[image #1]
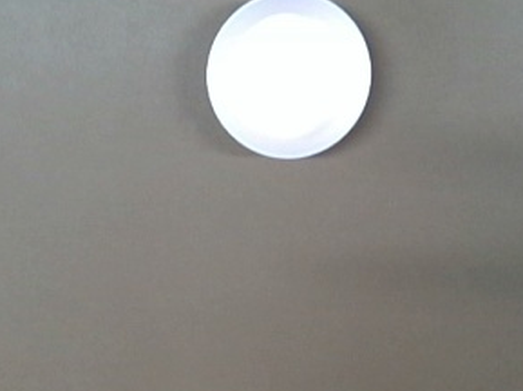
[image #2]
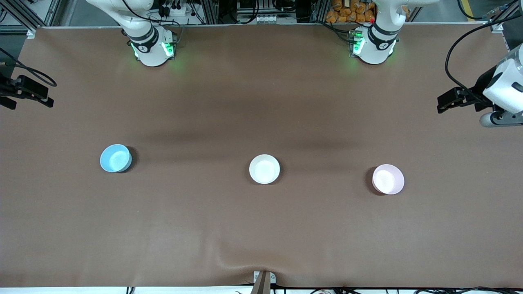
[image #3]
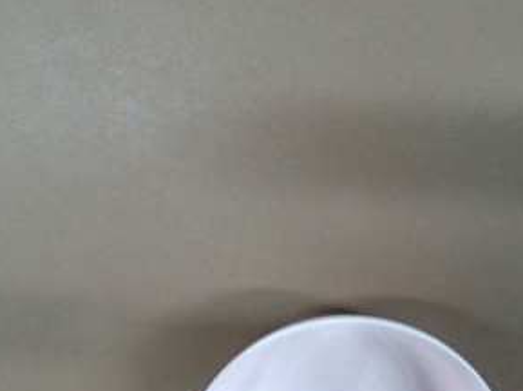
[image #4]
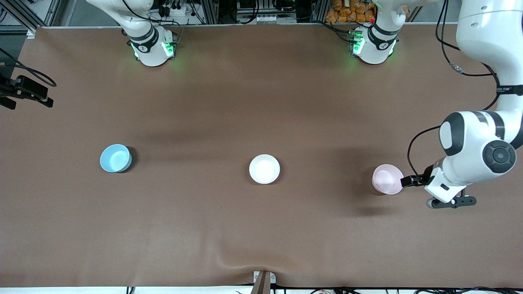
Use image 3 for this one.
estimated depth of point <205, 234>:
282 mm
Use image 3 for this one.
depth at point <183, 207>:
281 mm
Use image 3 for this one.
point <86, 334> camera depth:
287 mm
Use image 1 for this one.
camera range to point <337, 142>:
573 mm
